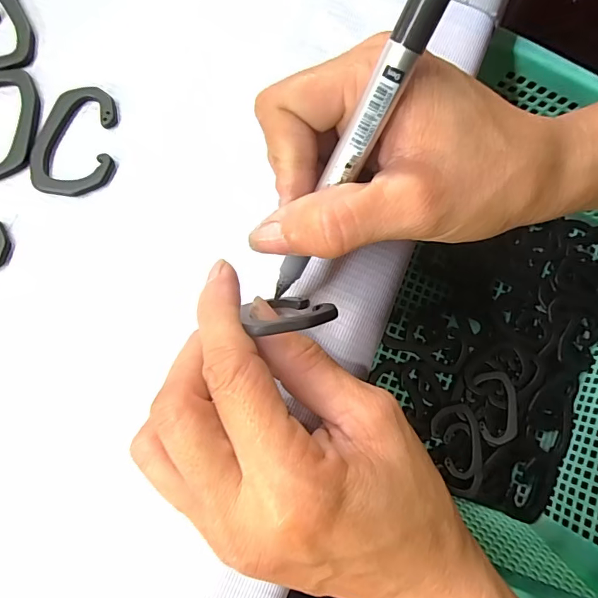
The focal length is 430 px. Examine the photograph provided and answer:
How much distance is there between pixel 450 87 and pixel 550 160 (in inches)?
1.62

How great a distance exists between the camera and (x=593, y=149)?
0.479 ft

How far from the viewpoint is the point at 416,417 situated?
0.32 m

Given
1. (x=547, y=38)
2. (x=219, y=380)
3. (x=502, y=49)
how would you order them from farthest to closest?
(x=547, y=38)
(x=502, y=49)
(x=219, y=380)

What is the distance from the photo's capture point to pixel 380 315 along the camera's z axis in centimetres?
18.5

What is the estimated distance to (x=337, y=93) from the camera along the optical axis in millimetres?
130

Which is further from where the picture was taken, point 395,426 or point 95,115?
point 95,115

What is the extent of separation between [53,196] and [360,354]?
151mm

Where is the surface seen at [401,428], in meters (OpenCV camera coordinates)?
(0.033, 0.042, 0.137)

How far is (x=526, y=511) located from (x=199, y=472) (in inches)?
12.49

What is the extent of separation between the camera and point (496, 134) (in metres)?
0.13

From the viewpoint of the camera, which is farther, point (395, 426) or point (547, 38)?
point (547, 38)

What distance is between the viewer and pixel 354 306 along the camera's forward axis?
0.18 meters

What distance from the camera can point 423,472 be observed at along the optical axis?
136 mm

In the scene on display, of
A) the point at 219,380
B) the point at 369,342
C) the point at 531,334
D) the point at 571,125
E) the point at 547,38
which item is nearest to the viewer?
the point at 219,380

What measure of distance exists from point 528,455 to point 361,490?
0.906ft

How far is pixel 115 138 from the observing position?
19.4cm

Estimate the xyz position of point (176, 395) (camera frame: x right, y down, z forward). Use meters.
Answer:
(-0.035, 0.028, 0.121)

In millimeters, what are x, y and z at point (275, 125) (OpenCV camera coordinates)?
(-8, -55, 135)

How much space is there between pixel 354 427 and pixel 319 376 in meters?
0.02

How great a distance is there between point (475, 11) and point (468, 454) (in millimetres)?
282

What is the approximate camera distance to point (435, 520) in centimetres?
12.9

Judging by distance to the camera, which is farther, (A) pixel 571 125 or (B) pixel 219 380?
(A) pixel 571 125
